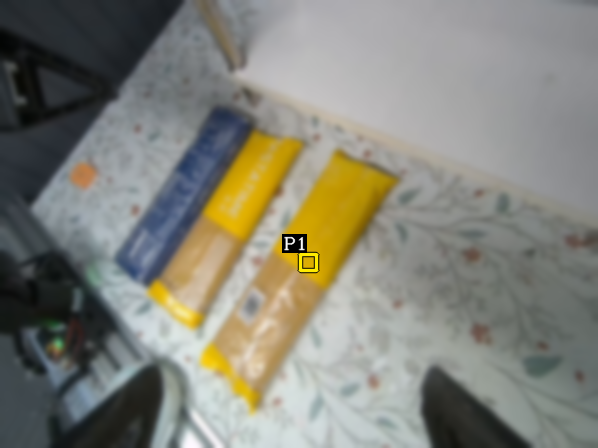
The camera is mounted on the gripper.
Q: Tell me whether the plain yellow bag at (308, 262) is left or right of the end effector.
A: right
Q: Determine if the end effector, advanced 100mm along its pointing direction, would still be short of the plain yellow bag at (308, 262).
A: yes
